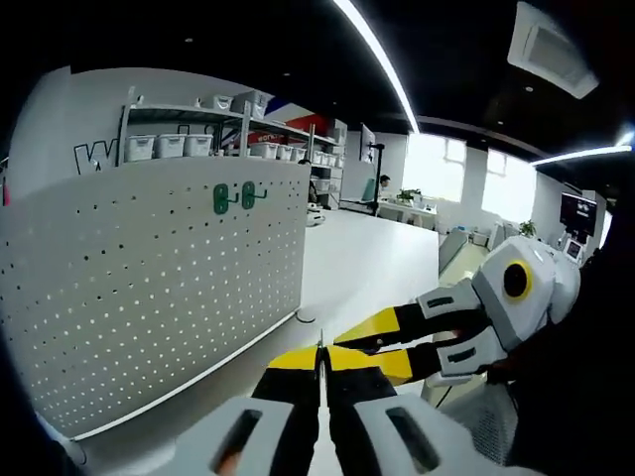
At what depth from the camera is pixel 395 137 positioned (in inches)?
193.38

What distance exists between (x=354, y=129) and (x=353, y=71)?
2.69 meters

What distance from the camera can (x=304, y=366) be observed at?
80mm

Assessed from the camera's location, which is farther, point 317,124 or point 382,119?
point 382,119

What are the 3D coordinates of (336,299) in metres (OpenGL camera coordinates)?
(0.052, -0.160, -0.618)

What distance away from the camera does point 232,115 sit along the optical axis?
201.4 centimetres

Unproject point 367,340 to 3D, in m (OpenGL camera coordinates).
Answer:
(0.032, -0.062, -0.127)

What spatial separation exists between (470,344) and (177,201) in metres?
0.33

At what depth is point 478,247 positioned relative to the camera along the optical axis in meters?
4.41

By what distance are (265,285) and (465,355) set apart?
0.37 m

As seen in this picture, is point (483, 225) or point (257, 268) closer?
point (257, 268)

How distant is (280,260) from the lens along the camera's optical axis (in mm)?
431

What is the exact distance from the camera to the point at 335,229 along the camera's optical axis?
1.37 metres

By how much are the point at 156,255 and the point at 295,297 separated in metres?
0.36

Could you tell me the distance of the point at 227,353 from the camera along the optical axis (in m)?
0.35

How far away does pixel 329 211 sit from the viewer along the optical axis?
1.95 m

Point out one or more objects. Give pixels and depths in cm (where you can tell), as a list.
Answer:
- white table (367, 258): 94.4 cm
- white pegboard mounting plate (149, 288): 20.2 cm
- thin metal pin (320, 343)

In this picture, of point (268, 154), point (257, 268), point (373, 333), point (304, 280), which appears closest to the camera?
point (373, 333)
